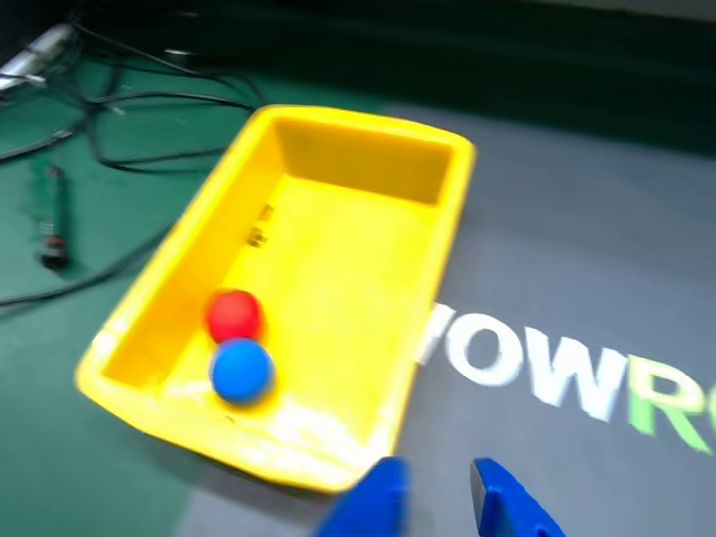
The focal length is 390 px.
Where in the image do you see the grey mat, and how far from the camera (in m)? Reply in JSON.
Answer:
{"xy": [583, 224], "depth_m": 0.273}

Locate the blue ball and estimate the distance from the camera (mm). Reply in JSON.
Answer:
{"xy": [242, 369], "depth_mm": 206}

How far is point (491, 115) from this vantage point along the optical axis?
12.99 inches

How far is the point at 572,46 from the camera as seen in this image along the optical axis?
0.364m

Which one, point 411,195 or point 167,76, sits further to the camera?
point 167,76

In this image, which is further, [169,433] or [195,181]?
[195,181]

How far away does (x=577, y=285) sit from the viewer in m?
0.250

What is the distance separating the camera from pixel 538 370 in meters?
0.226

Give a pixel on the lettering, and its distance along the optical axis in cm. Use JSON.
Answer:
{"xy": [537, 365], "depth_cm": 22.8}

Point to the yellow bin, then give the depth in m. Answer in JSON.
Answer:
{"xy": [335, 123], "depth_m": 0.254}

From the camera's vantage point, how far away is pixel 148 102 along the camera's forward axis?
0.366 meters

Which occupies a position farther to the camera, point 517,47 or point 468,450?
point 517,47

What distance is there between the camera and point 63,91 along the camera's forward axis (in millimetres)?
379

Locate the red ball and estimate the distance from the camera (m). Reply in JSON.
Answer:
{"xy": [235, 314], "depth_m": 0.224}

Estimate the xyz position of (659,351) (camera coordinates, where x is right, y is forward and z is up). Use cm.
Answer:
(17.8, 22.8, -4.6)

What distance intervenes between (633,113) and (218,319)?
0.361 meters

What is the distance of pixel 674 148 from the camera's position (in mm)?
302

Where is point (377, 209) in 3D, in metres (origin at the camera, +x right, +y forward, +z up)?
(0.016, 0.283, 0.047)

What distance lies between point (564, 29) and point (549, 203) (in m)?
0.214

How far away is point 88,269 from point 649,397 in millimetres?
365

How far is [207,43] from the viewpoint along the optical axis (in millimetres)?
405

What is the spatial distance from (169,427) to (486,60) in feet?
1.264
